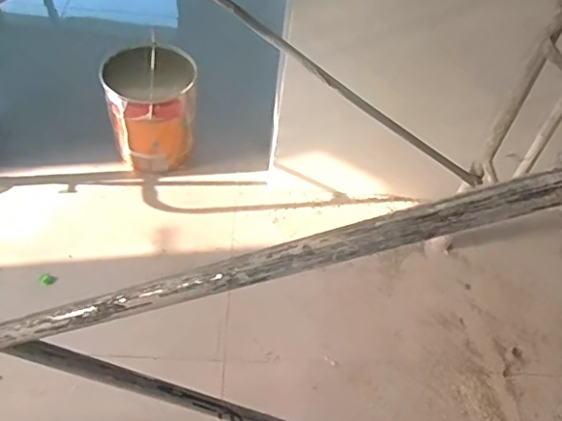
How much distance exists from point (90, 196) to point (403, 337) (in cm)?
113.2

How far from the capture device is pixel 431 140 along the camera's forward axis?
1.731m

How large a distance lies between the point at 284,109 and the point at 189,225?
507mm

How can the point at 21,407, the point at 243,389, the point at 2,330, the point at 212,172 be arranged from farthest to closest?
1. the point at 212,172
2. the point at 243,389
3. the point at 21,407
4. the point at 2,330

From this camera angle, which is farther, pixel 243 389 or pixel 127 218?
pixel 127 218

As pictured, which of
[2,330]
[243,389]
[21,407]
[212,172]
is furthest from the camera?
[212,172]

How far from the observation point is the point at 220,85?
191.1 cm

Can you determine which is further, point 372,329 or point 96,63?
point 96,63

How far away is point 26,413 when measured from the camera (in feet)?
4.411

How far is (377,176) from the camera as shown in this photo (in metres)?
1.919

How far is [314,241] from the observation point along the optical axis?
353 millimetres

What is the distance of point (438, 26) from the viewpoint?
150.0cm

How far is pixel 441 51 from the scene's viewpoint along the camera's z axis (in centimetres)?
155.3

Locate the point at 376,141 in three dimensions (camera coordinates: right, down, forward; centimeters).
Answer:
(32.1, -23.2, 185.9)

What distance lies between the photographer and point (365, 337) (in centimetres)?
160.5

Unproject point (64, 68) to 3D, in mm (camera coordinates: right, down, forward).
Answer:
(-817, -538, 2086)

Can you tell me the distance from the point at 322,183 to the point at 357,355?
2.034 ft

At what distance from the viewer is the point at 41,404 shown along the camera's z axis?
1.351 m

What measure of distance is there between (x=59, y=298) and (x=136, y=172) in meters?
0.511

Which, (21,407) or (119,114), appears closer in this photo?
(21,407)

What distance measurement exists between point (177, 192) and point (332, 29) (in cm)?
76.7

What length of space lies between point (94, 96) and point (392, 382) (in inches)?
60.56

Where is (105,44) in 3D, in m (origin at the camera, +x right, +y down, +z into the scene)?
(-0.640, -0.606, 2.024)
